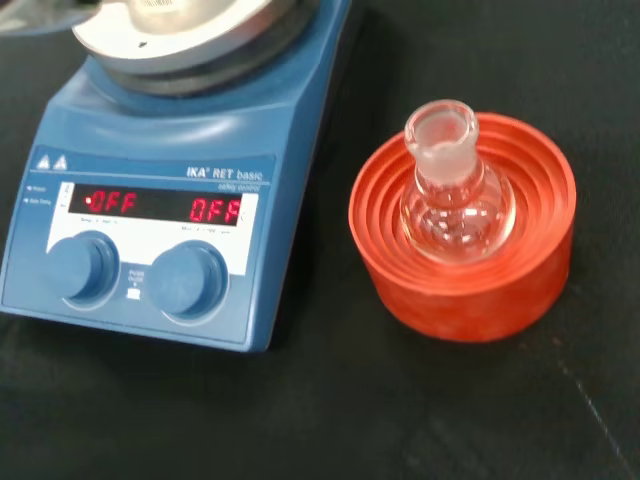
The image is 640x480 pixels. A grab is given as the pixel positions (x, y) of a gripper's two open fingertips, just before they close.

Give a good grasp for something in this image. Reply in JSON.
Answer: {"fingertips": [[61, 320], [98, 219]]}

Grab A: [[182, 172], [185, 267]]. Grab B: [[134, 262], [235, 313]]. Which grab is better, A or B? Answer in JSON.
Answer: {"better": "B", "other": "finger_hits_object"}

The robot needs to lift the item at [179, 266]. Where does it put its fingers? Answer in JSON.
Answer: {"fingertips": [[164, 336], [206, 225]]}

